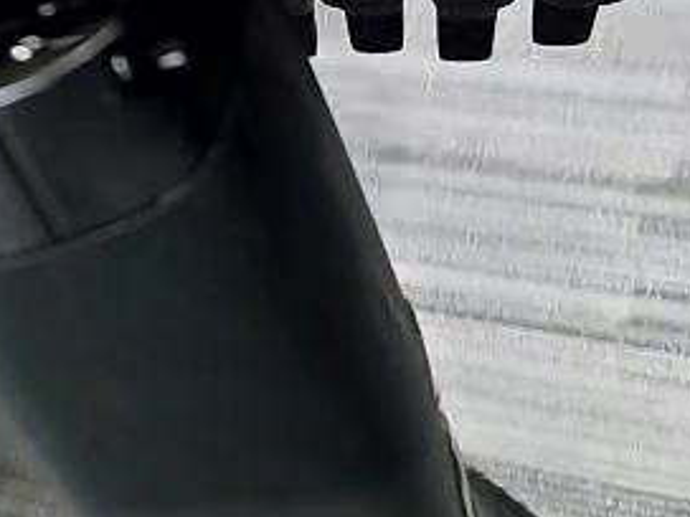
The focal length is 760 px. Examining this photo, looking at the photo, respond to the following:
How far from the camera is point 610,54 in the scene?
25.35 inches

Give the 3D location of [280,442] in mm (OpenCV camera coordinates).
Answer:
(-6, 16, 71)

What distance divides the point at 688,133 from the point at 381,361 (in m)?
0.623

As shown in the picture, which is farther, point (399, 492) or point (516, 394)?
point (516, 394)

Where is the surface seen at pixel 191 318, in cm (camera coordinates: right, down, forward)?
(-1.2, 0.5, 6.3)

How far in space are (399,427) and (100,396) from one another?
0.093ft

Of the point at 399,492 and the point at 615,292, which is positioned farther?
the point at 615,292

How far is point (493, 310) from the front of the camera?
628mm

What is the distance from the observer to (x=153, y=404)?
0.067m

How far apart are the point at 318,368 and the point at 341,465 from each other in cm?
1.1

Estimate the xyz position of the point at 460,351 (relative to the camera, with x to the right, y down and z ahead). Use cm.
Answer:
(9.5, 7.6, 62.9)

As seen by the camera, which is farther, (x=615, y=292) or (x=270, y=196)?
(x=615, y=292)

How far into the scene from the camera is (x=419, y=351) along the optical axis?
0.083 meters

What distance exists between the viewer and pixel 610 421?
59.2 cm

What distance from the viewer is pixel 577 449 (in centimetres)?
59.5

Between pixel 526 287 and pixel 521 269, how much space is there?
1.5 centimetres

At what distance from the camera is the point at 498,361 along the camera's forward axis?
0.620m

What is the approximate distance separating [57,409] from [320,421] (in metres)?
0.022

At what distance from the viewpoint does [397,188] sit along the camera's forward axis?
66.9cm

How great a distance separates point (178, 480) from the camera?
72mm

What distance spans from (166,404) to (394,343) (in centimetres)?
2.2
